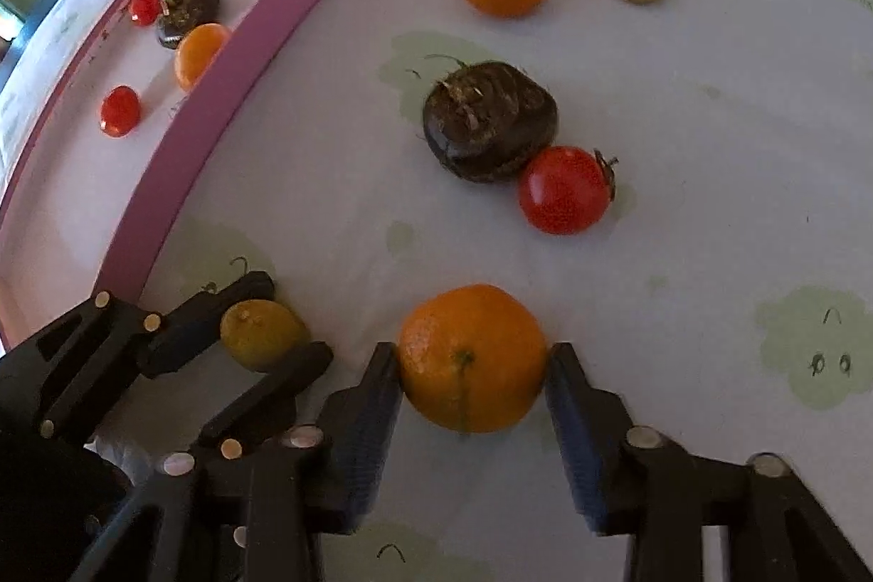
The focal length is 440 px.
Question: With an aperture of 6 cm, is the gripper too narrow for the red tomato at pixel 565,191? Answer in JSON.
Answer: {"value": false}

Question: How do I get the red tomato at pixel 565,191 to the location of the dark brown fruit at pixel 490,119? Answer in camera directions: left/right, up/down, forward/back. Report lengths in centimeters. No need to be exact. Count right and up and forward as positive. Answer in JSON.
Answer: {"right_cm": -2, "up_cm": 2, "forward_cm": 1}

